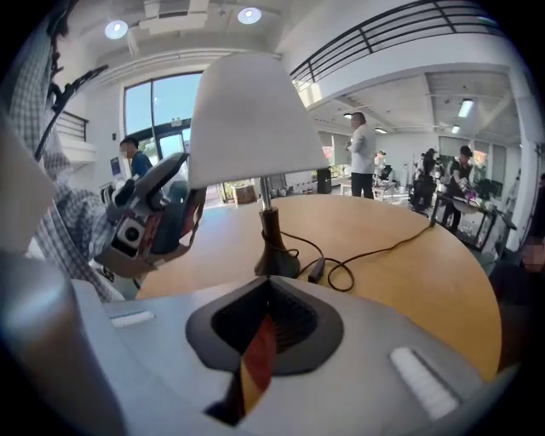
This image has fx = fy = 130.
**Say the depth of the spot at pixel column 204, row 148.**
0.11 meters from the camera.

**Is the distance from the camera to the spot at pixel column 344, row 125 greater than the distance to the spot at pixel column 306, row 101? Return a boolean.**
true

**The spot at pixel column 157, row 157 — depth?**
Approximately 2.64 meters.

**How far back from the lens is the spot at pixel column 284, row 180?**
Its depth is about 4.09 meters.

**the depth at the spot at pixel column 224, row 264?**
About 0.29 meters.

